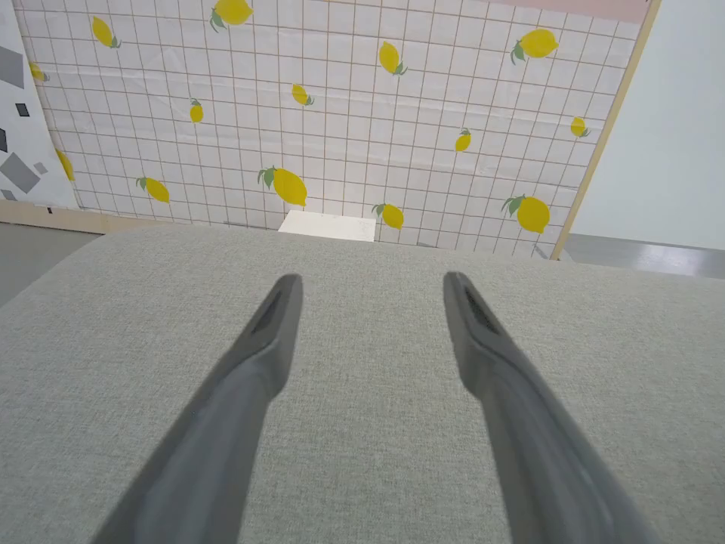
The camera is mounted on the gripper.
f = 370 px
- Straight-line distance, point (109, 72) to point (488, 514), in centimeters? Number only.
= 97.7
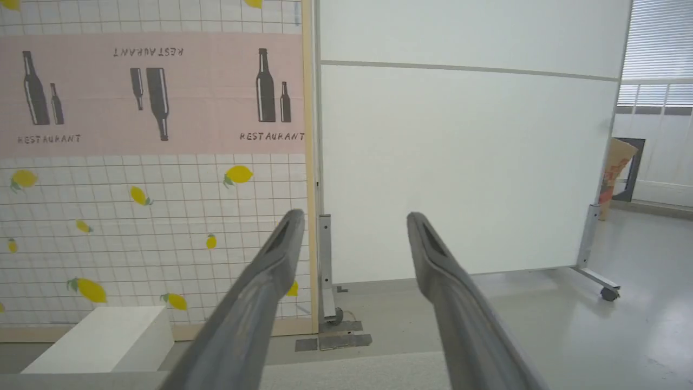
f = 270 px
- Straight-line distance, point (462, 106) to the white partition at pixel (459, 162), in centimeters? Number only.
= 19.1
